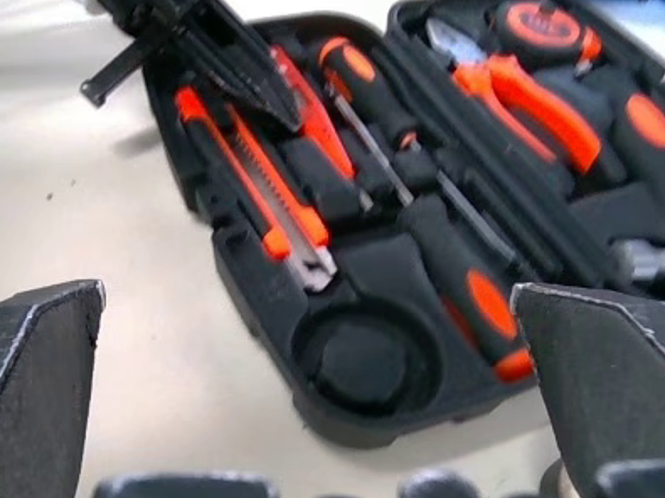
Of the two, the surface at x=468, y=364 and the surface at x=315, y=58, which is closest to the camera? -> The nearer one is the surface at x=468, y=364.
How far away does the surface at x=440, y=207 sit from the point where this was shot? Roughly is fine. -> Estimated at 306 mm.
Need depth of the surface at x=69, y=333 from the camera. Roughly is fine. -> Depth: 85 mm.
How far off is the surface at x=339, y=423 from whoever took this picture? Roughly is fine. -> It's about 231 mm away.
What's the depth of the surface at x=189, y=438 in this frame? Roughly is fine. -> Roughly 228 mm.
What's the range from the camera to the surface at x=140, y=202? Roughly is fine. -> 300 mm.
